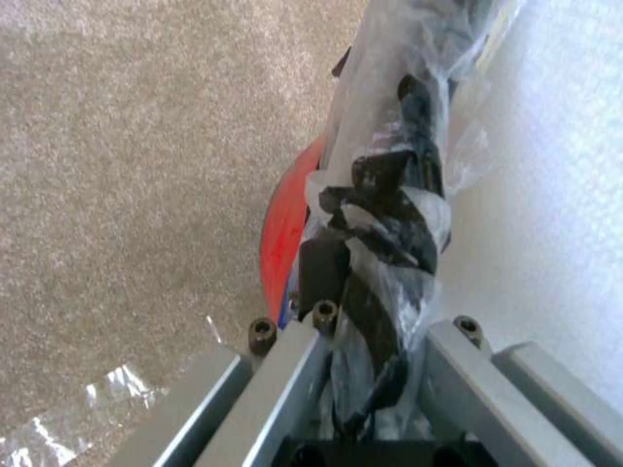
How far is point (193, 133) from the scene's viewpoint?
0.405 m

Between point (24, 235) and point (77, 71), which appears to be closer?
point (24, 235)

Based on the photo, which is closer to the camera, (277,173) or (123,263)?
(123,263)

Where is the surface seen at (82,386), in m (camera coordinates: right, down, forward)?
(-0.228, 0.115, 0.313)

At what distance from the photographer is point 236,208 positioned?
40.3 cm

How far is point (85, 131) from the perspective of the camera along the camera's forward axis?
0.361m

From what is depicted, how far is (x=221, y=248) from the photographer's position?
0.387 m

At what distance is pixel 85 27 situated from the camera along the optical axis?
385mm

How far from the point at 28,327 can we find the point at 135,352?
97mm

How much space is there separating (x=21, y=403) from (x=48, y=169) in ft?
0.583

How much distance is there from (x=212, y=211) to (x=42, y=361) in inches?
7.85

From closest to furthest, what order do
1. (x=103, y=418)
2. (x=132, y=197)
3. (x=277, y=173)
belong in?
(x=103, y=418), (x=132, y=197), (x=277, y=173)

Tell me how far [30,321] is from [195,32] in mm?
325

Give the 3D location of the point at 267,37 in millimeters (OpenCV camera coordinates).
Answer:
(-65, -223, 477)

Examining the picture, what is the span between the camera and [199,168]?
39.7 cm

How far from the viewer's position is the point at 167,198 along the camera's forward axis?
0.375 meters

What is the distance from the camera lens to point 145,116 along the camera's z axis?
0.389 m

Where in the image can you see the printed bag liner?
[382, 214]
